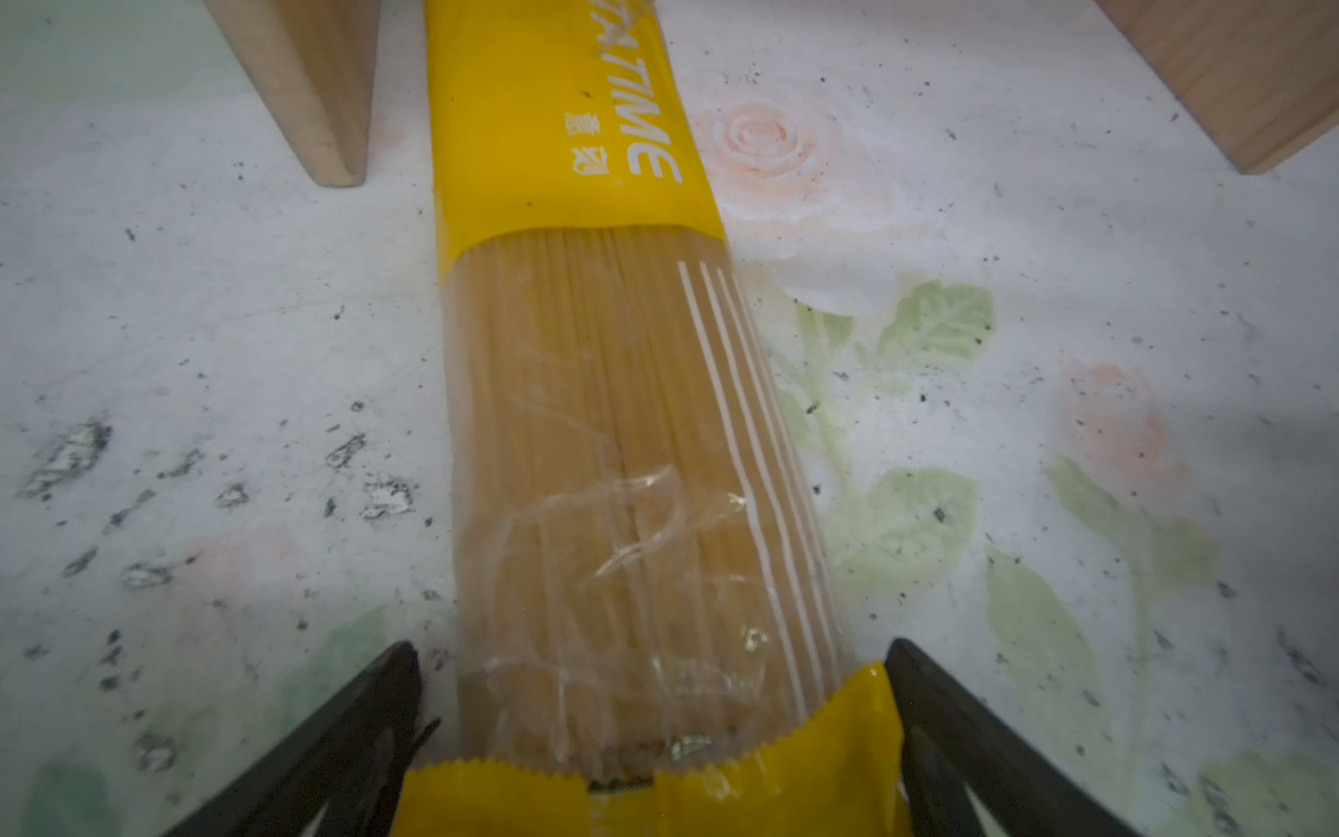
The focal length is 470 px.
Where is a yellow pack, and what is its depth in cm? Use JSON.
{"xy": [560, 123], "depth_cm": 12.4}
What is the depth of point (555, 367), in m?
0.10
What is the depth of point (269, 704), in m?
0.09
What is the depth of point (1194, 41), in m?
0.23
